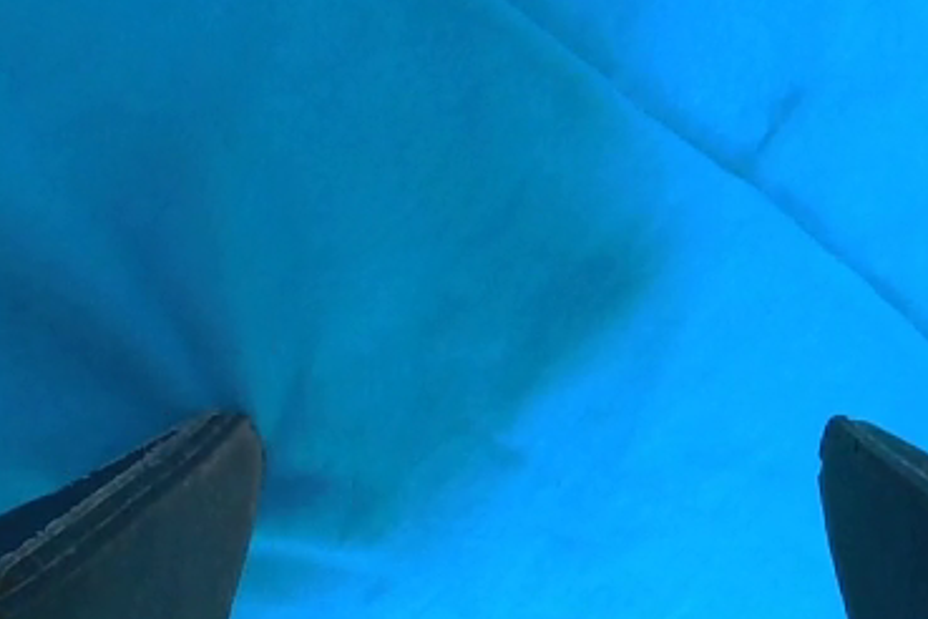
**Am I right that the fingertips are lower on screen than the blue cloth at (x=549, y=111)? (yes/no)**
Yes

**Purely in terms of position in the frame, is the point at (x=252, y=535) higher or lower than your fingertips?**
Lower

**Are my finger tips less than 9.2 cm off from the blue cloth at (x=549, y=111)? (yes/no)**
Yes

